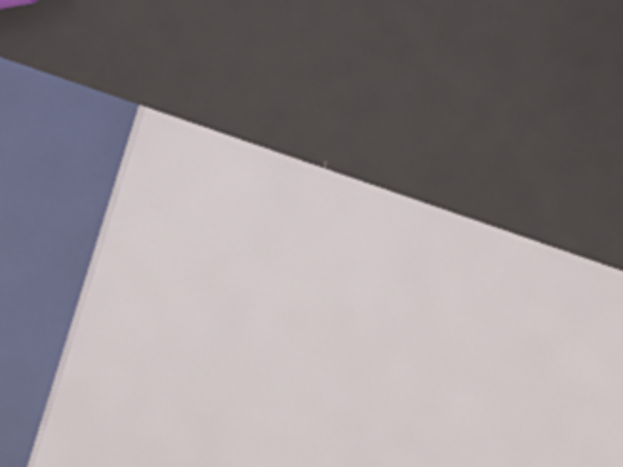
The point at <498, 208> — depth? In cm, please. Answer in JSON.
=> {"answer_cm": 28.8}
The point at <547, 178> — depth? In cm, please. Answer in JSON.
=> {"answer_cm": 28.3}
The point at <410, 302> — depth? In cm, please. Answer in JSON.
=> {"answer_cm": 30.5}
